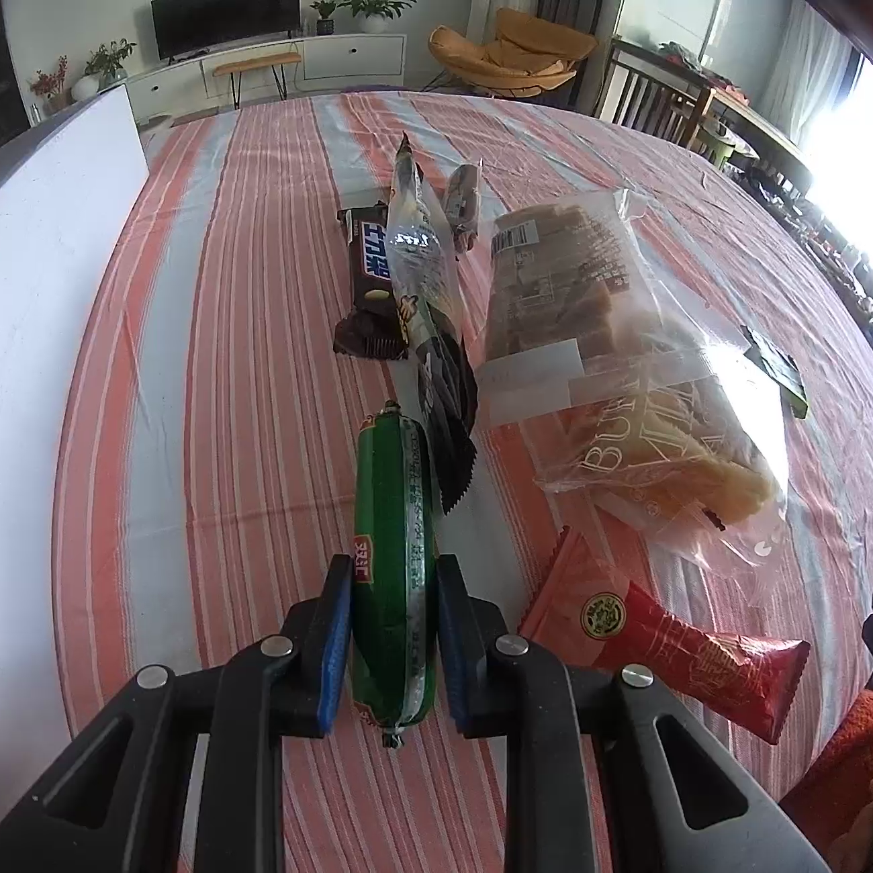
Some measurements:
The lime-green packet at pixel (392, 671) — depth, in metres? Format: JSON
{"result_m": 0.092}
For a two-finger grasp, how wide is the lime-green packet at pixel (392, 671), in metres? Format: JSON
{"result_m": 0.020}
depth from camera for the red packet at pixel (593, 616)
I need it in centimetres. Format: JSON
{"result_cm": 10.5}
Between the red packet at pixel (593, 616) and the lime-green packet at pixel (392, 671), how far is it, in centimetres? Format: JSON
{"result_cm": 6.1}
